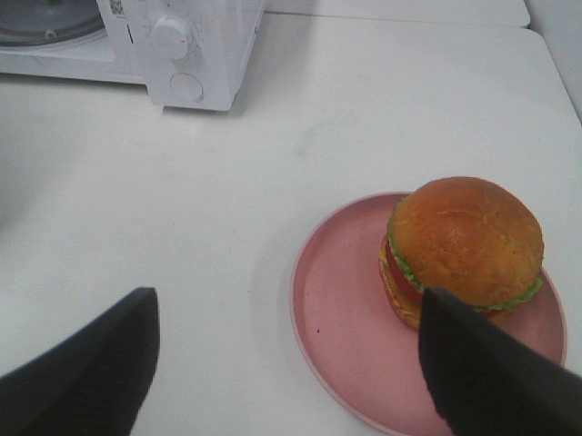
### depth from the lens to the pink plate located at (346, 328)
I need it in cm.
36.7

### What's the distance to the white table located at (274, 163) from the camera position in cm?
48.9

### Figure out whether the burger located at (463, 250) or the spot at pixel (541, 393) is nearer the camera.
spot at pixel (541, 393)

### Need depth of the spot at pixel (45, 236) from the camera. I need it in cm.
43.0

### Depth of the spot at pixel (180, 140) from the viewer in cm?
51.3

